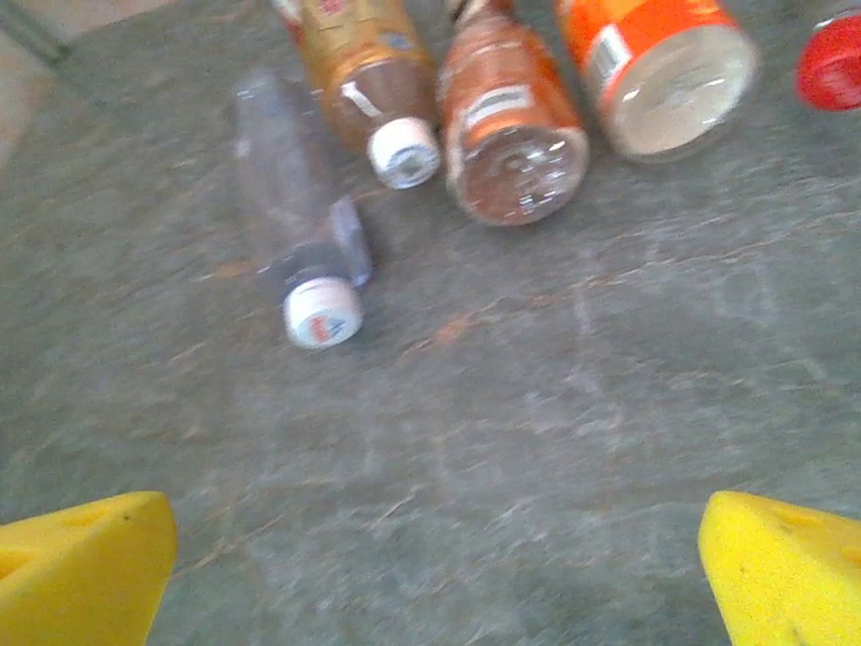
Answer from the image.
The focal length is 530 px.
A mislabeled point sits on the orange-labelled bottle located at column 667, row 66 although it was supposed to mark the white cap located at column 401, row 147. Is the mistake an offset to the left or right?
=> Right
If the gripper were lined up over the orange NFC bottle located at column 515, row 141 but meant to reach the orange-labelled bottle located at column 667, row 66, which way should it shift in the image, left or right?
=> Right
